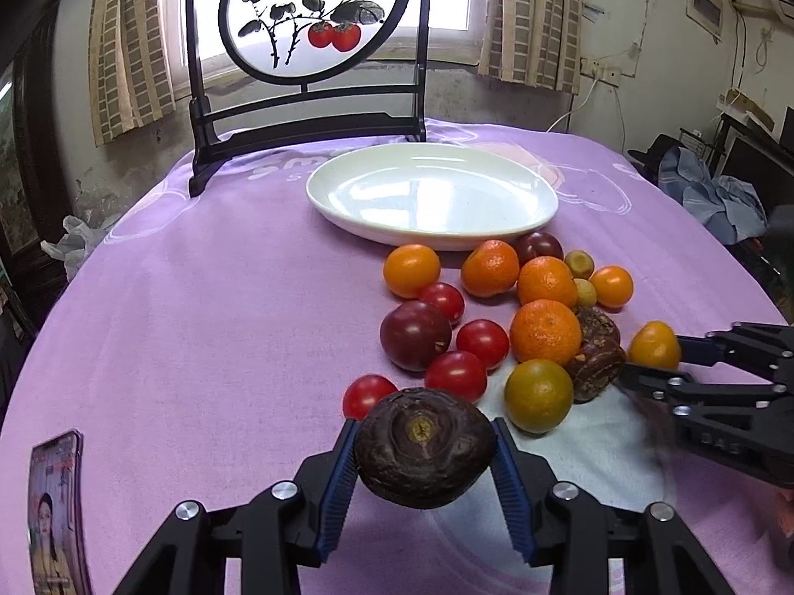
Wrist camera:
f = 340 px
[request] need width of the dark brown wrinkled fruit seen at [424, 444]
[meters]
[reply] Approximately 0.040 meters.
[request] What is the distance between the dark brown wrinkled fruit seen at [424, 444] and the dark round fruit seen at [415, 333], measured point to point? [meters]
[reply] approx 0.085 meters
